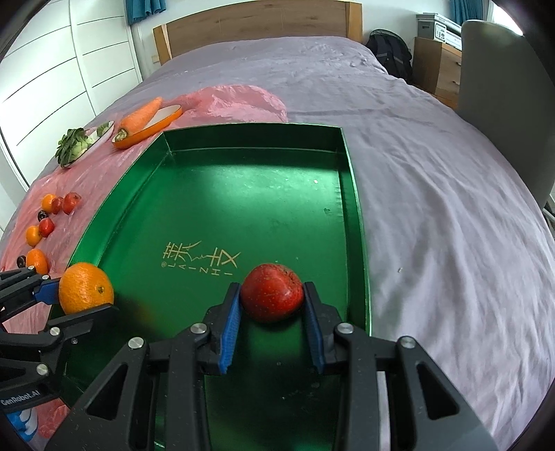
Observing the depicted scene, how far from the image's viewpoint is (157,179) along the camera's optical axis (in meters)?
0.21

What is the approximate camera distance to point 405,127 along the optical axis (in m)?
0.26

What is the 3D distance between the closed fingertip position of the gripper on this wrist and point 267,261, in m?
0.02

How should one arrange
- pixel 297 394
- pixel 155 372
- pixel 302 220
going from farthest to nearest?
pixel 302 220 → pixel 297 394 → pixel 155 372

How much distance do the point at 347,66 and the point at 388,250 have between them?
0.90m

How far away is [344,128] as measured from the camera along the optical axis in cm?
25.6

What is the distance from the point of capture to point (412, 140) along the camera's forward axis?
230 mm

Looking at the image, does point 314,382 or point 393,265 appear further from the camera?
point 393,265

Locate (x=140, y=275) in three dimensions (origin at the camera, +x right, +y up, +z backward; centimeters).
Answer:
(-10.2, -3.4, -14.2)

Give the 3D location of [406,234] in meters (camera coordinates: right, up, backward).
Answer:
(0.106, -0.001, -0.143)

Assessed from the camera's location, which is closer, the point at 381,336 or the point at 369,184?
the point at 381,336

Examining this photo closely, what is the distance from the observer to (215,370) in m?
0.06

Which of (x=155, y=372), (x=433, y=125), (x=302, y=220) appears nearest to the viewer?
(x=155, y=372)

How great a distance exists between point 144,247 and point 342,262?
0.16m

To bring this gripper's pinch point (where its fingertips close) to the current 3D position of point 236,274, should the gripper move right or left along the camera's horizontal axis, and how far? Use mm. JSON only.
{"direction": "left", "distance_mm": 24}

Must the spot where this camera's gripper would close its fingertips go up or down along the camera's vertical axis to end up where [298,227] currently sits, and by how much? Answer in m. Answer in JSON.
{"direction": "up", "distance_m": 0.041}

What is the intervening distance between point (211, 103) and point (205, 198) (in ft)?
0.78

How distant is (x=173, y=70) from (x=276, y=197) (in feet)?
4.26

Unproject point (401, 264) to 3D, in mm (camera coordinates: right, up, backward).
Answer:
(92, -22, -129)

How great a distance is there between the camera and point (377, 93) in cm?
38.4

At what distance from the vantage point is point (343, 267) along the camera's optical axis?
5.40 inches

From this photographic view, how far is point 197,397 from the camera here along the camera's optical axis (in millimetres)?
45

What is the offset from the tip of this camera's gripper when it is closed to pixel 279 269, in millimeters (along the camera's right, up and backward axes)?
(3, 18, 24)

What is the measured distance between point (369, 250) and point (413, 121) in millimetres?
301

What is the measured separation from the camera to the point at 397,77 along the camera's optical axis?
3.042 ft

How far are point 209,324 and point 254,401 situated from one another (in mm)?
59

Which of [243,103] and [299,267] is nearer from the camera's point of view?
[299,267]
